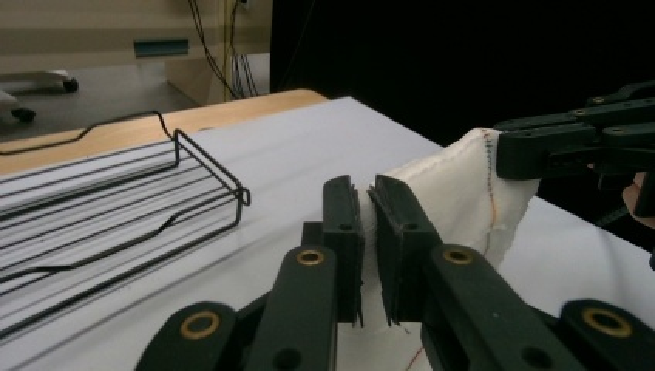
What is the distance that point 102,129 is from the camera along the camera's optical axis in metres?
0.410

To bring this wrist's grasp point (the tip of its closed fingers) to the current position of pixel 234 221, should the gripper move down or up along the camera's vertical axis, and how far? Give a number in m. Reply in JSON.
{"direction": "down", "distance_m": 0.024}

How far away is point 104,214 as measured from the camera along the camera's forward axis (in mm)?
279

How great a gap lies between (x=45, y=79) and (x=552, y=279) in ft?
6.973

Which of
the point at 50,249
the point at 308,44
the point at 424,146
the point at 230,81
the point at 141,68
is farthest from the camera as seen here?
the point at 141,68

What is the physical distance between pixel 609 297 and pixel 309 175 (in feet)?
1.011

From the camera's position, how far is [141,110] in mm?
1621

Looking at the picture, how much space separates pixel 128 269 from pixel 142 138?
0.225 metres

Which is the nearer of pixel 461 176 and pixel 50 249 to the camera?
pixel 461 176

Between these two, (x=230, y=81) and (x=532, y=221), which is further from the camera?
(x=230, y=81)

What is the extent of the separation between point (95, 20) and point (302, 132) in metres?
1.109

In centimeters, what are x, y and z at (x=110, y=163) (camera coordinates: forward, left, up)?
(33.3, 21.8, 2.3)

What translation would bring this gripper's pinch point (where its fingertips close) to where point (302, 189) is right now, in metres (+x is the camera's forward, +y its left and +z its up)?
(0.244, 0.037, 0.004)

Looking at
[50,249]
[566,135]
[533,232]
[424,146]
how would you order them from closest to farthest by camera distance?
[566,135] < [50,249] < [533,232] < [424,146]

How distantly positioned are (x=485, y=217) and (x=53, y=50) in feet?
4.650

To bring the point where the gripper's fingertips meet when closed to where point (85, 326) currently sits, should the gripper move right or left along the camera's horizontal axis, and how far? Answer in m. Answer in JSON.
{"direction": "left", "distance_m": 0.158}

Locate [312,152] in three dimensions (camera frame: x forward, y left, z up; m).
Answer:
(0.424, 0.019, 0.042)

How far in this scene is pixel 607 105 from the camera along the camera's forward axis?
17.8 cm

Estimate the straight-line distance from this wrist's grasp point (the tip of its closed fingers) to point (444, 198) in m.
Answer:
0.056

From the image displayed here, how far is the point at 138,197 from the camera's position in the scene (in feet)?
0.992

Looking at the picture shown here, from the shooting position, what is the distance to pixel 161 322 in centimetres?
21.6

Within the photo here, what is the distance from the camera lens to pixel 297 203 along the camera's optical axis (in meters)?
0.337

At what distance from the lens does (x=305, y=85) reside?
1474 millimetres

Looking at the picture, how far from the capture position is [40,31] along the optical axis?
3.435 ft

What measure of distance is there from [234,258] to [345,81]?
1351 mm

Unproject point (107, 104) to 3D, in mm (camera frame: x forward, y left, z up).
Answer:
(1608, 1066, 394)

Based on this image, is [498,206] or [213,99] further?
[213,99]
